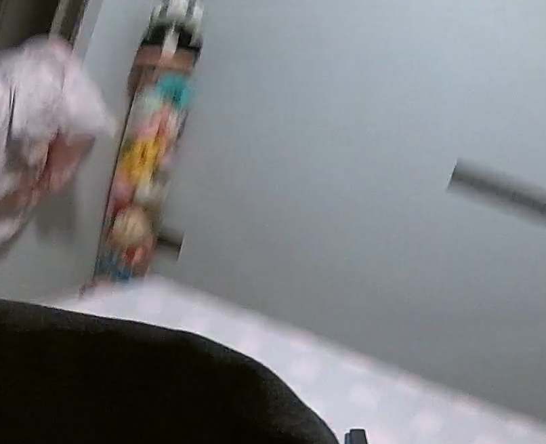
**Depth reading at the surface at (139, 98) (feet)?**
roughly 6.8 ft

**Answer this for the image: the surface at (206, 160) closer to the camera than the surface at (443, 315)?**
nope

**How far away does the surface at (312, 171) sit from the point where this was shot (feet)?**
roughly 6.6 ft

